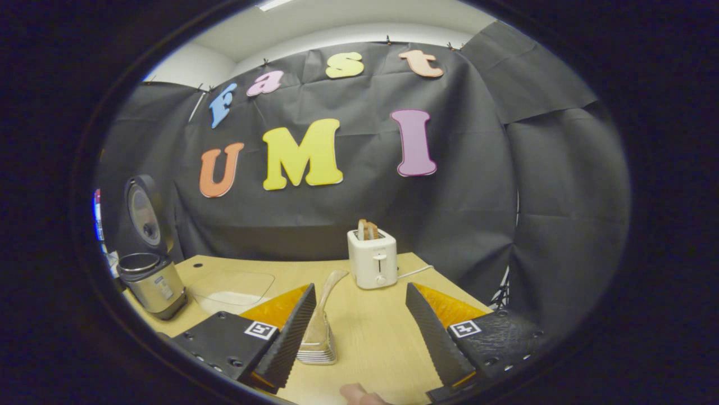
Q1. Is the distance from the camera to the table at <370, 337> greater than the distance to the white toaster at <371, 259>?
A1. Nope.

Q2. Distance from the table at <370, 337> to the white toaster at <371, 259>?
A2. 244mm.

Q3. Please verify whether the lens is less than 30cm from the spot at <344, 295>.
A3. Nope.

